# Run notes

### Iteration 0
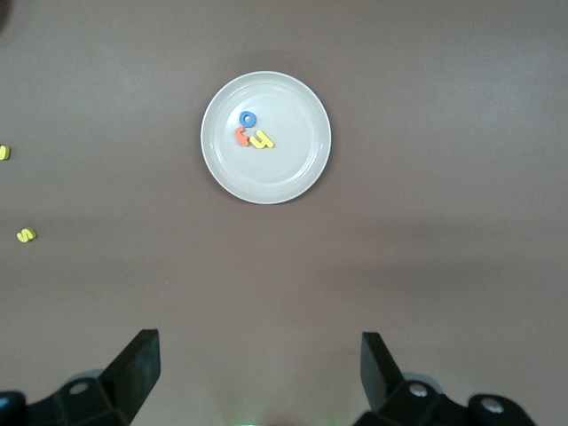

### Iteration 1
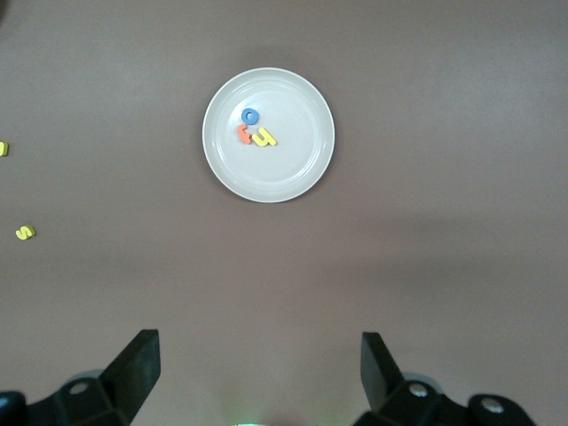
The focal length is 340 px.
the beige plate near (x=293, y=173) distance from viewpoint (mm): 543
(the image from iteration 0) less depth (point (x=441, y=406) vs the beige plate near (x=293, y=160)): point (x=441, y=406)
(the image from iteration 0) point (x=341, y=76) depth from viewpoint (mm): 525
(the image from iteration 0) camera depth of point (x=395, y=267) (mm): 587
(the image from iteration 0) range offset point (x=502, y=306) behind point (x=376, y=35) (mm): 87
